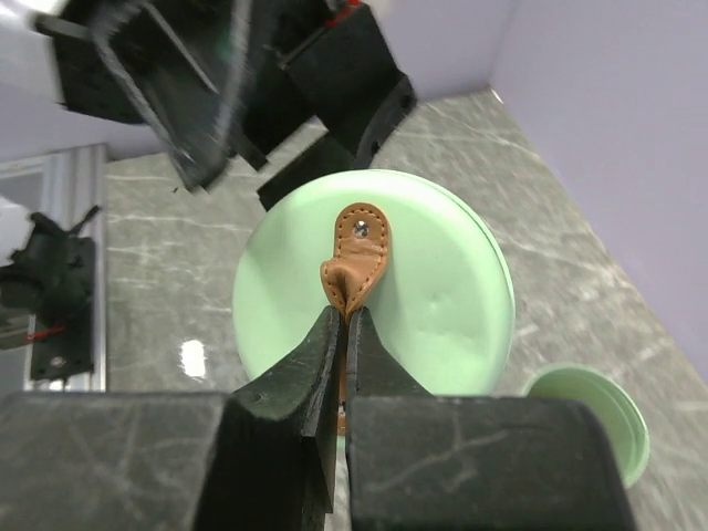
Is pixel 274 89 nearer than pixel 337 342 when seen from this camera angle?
No

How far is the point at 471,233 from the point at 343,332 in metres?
0.05

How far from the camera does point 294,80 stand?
0.666 feet

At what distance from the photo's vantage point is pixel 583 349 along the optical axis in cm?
56.2

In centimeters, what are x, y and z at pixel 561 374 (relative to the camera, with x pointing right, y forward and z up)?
(18.2, 39.5, -10.2)

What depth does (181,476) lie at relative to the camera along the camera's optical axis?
30 mm

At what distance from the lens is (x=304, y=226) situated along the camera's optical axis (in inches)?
6.23

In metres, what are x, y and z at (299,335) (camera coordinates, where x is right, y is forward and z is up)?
(-0.023, 0.159, -0.027)

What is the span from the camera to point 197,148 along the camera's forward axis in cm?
13.2

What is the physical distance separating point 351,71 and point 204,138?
10.7cm

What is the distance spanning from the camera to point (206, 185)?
13.0 cm

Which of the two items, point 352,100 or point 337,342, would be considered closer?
point 337,342

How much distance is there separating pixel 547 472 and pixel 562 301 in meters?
0.63

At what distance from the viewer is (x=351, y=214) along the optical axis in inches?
5.89

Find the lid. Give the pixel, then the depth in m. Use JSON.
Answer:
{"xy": [443, 288], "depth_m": 0.142}

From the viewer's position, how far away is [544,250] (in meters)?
0.64

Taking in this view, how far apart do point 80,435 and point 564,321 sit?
62.6cm

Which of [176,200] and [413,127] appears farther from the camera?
[413,127]
